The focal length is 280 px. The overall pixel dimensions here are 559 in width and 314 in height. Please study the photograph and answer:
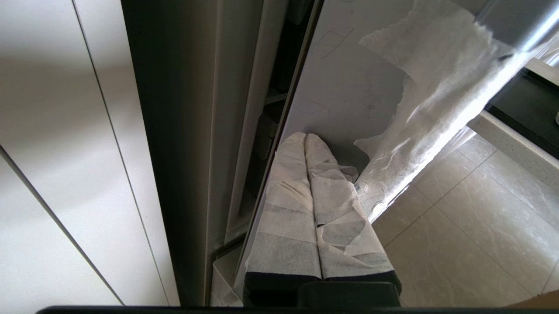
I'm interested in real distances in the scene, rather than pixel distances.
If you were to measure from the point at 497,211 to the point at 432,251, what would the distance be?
0.597m

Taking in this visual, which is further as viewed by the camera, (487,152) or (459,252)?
(487,152)

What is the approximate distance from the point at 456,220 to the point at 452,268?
0.985 ft

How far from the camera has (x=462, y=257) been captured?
137.8 cm

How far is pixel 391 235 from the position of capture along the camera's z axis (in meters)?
1.379

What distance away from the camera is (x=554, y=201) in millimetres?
1748

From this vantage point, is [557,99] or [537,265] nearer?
[557,99]

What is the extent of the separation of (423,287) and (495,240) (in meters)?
0.584

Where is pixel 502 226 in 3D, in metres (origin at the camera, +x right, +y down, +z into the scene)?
(1.236, 0.364, 1.556)

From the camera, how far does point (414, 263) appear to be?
4.291ft

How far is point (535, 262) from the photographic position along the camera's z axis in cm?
143.5

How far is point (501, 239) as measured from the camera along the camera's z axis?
1.493 metres

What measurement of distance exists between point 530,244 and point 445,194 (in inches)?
19.21

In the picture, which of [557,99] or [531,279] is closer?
[557,99]

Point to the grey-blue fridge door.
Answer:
(349, 87)

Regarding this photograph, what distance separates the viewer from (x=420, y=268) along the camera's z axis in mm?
1298

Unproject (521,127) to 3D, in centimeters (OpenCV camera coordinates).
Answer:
(52.3, -7.4, 60.5)

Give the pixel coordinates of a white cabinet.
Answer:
[65, 152]

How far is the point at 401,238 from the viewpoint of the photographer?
138.0 centimetres
